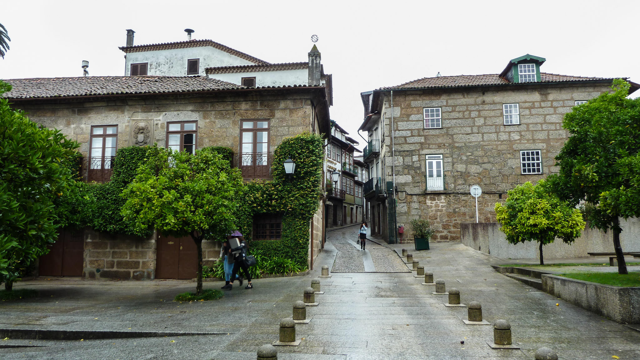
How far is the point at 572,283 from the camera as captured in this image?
8977 mm

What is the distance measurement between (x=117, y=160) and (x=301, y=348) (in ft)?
37.9

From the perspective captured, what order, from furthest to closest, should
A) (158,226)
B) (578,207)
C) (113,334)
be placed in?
1. (578,207)
2. (158,226)
3. (113,334)

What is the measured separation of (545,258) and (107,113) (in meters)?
17.1

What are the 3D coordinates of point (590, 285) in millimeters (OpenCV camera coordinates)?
(5270, 2050, 8344)

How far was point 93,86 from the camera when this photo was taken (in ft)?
56.6

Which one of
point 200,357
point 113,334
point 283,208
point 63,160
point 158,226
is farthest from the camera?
point 283,208

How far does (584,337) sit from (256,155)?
11092 millimetres

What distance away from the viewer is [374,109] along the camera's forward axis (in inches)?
1000

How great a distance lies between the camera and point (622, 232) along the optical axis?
636 inches

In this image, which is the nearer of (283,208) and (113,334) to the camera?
(113,334)

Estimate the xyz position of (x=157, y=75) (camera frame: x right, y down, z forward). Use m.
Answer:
(-9.05, -5.80, 23.84)

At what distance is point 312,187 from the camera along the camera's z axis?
47.4 feet

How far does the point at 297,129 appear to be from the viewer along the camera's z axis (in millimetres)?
15117

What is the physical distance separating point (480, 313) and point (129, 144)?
13.1m

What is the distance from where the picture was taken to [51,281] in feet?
47.9

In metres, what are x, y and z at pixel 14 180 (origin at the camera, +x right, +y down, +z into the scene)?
(-4.87, 0.01, 6.83)

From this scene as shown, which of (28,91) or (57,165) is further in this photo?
(28,91)

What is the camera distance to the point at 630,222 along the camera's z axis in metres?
16.4

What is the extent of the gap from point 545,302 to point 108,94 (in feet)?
48.9

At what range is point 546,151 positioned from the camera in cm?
2088

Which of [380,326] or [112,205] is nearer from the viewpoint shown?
[380,326]

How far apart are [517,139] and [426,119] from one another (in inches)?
178
